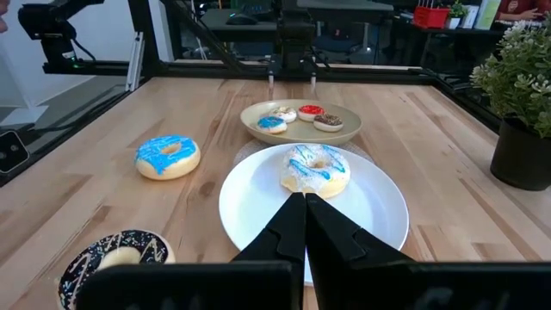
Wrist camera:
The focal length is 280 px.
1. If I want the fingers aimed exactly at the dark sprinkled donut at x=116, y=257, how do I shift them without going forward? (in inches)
Adjust 5.7 inches to the left and 4.0 inches down.
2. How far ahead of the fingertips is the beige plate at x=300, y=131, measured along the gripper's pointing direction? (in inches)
Close to 13.9 inches.
